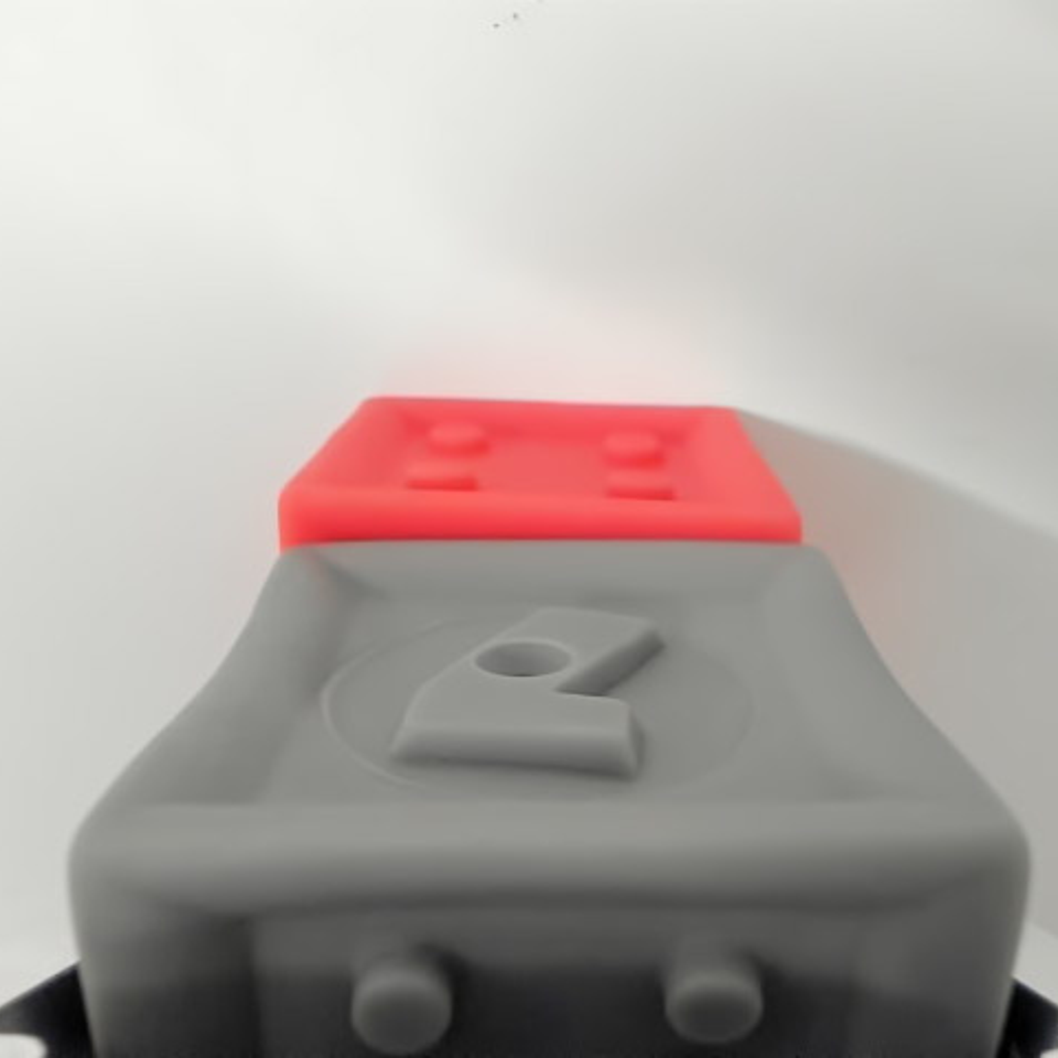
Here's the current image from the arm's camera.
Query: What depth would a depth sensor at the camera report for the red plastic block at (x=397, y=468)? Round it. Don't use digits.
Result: Five inches
